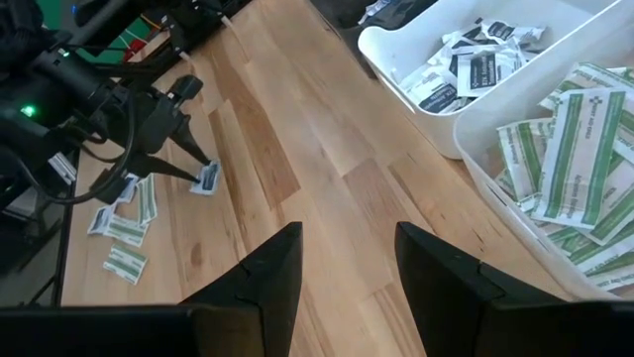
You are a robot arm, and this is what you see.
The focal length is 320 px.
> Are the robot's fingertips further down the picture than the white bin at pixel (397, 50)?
Yes.
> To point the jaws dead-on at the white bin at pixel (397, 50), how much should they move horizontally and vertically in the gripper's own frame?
Right: 0.065m, up: 0.063m.
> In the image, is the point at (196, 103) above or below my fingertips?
Above.
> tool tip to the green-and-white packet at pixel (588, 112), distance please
About 0.192m.
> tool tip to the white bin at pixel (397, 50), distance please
About 0.268m.
